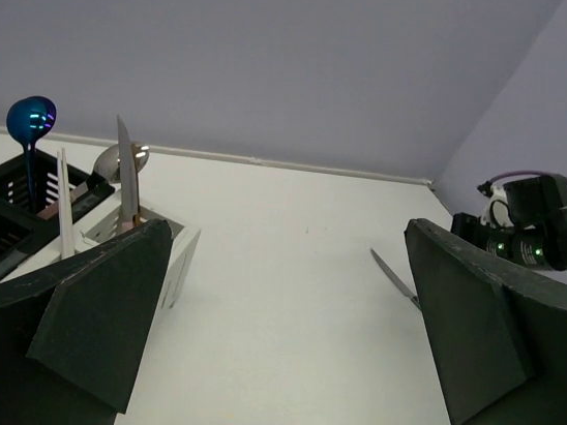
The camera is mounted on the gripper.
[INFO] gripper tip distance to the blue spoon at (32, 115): 42.4 cm
